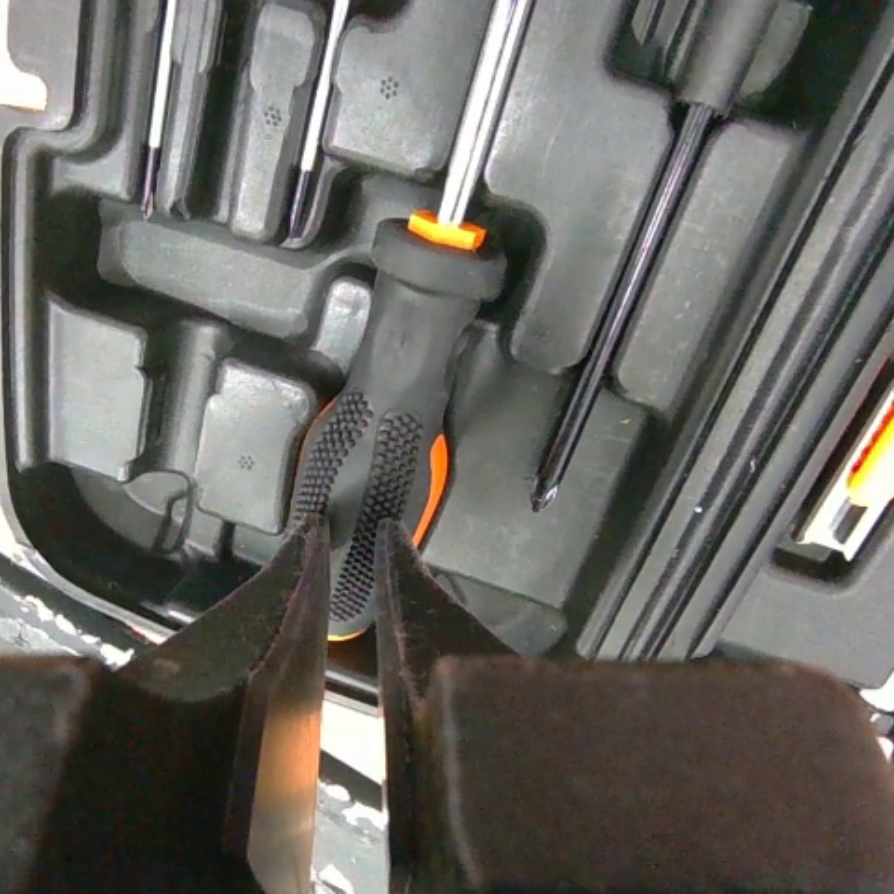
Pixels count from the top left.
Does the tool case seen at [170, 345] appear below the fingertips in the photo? No.
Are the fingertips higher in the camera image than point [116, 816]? Yes.
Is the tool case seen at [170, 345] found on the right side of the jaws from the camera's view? no
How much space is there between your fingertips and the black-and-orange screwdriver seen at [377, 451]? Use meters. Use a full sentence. The distance separating the black-and-orange screwdriver seen at [377, 451] from the fingertips is 0.026 meters.
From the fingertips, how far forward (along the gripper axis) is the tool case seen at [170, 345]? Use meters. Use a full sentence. The tool case seen at [170, 345] lies ahead of the gripper tips, along the gripper axis, by 0.035 meters.
